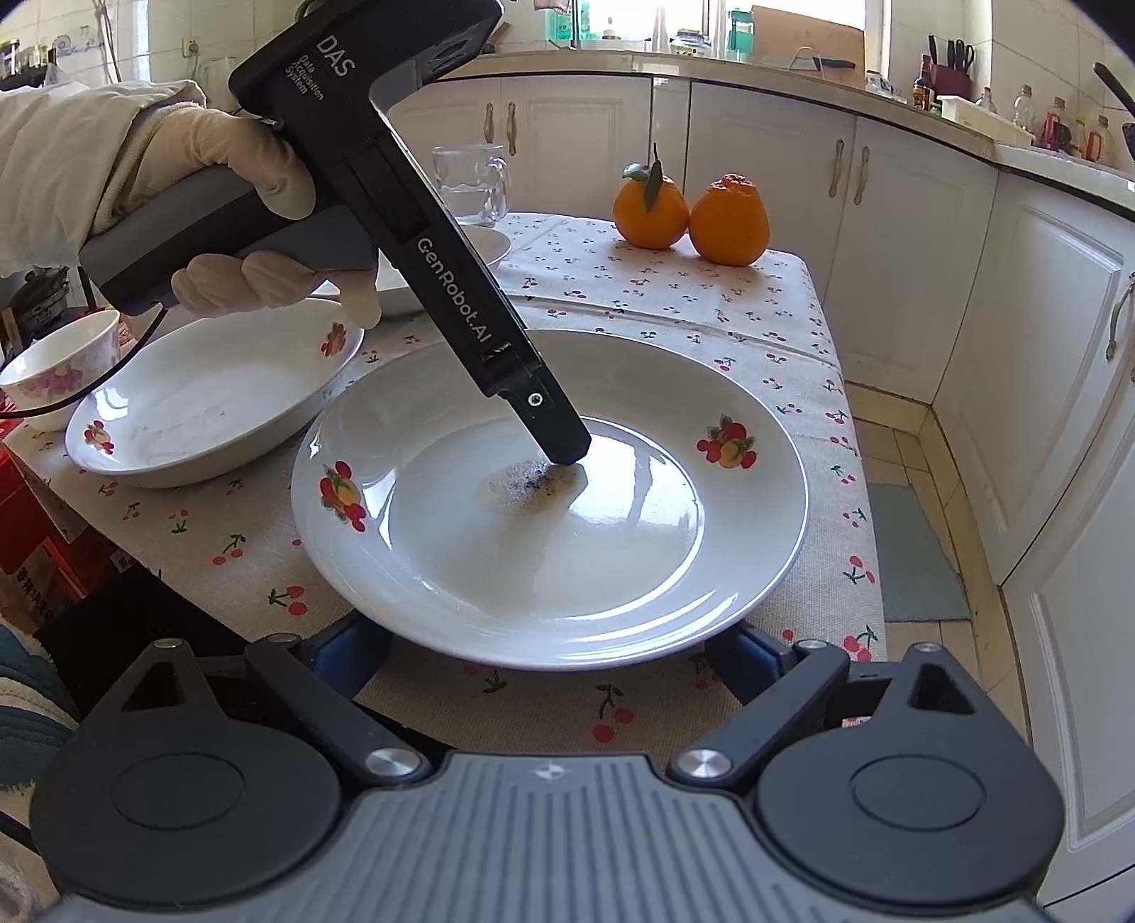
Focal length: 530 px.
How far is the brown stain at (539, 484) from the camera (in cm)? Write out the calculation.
Physical size: about 3.9 cm
Endpoints: (484, 497), (583, 475)
Size in the image = sqrt((583 - 484)^2 + (497 - 475)^2) = 101 px
Depth = focal length * physical size / size in the image = 530 * 3.9 / 101 = 20.5 cm
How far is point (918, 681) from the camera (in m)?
0.070
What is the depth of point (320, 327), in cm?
28.5
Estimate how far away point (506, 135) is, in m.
1.094
